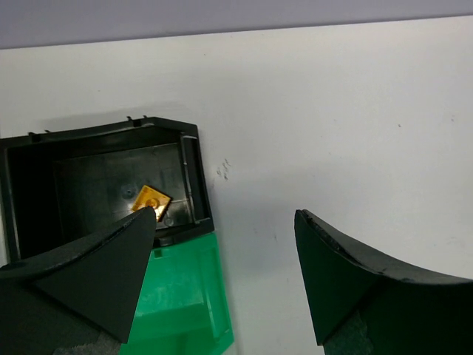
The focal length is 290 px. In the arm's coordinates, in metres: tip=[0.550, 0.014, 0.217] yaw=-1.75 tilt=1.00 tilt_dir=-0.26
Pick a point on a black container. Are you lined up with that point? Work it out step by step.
Black container: pixel (71, 183)
Where the gripper would land if it went straight down: (212, 212)
Offset right in the picture ≈ -0.161 m
Offset up in the picture ≈ 0.032 m
Picture right, in the arm's axes = (cos(yaw), sin(yaw)) = (cos(-1.75), sin(-1.75)) = (-0.178, -0.984)
Picture up, in the arm's axes = (-sin(yaw), cos(yaw)) = (0.984, -0.178)
Move = offset right × picture right + offset up × picture up = -0.161 × (-0.178, -0.984) + 0.032 × (0.984, -0.178) = (0.060, 0.153) m
Goal = tip + move = (0.550, 0.014) + (0.060, 0.153) = (0.610, 0.167) m
Distance to move = √(0.060² + 0.153²) = 0.164 m
Lined up (within 0.02 m)? 0.164 ≥ 0.02, so no
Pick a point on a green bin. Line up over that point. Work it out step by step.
Green bin: pixel (181, 318)
Where the gripper would land if it went straight down: (212, 212)
Offset right in the picture ≈ -0.034 m
Offset up in the picture ≈ -0.121 m
Picture right, in the arm's axes = (cos(yaw), sin(yaw)) = (cos(-1.75), sin(-1.75)) = (-0.178, -0.984)
Picture up, in the arm's axes = (-sin(yaw), cos(yaw)) = (0.984, -0.178)
Move = offset right × picture right + offset up × picture up = -0.034 × (-0.178, -0.984) + (-0.121) × (0.984, -0.178) = (-0.113, 0.055) m
Goal = tip + move = (0.550, 0.014) + (-0.113, 0.055) = (0.437, 0.069) m
Distance to move = √((-0.113)² + 0.055²) = 0.126 m
Already lined up (within 0.02 m)? 0.126 ≥ 0.02, so no
